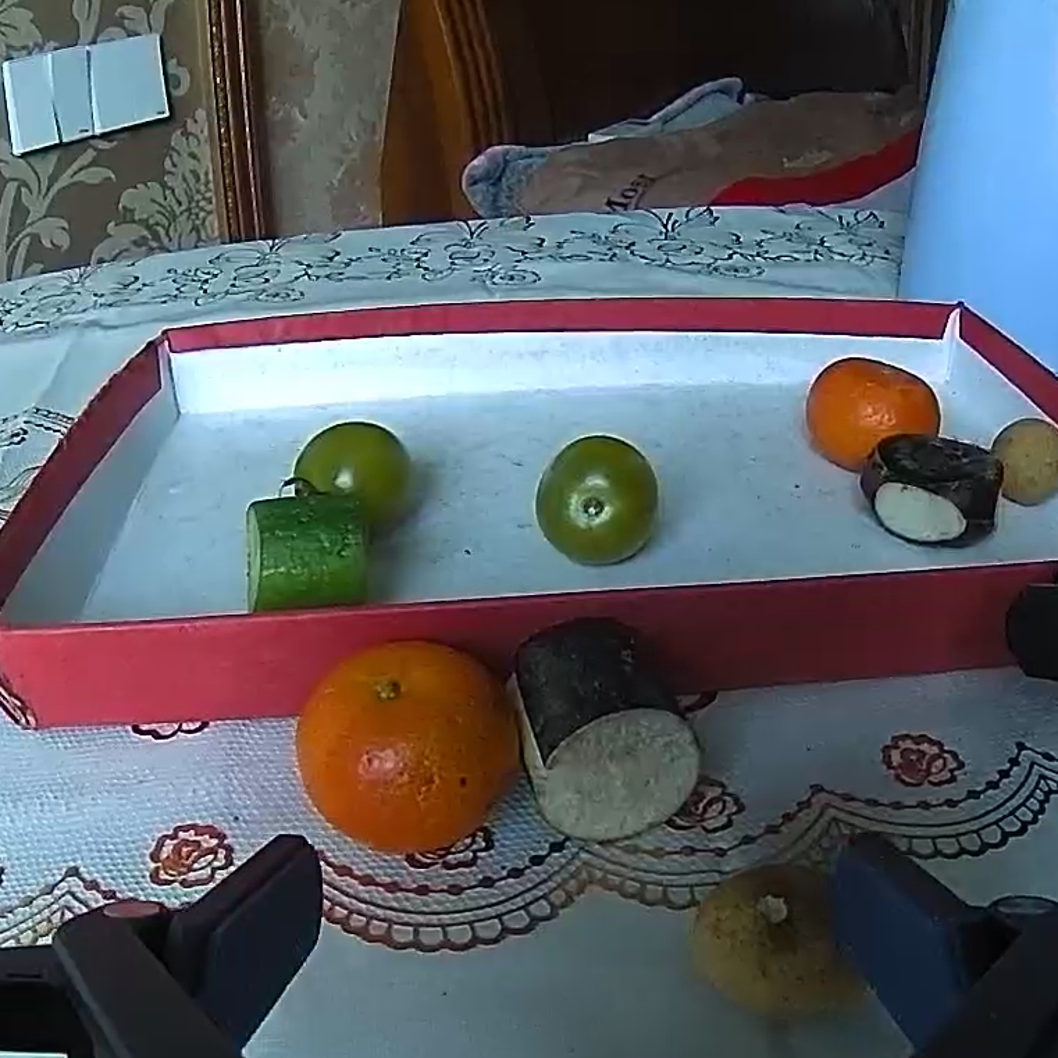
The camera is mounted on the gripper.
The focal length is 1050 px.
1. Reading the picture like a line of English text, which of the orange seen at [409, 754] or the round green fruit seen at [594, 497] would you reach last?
the round green fruit
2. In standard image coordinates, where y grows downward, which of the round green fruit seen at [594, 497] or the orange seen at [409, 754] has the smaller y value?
the round green fruit
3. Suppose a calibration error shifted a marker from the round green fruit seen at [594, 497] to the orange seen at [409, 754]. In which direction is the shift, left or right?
left
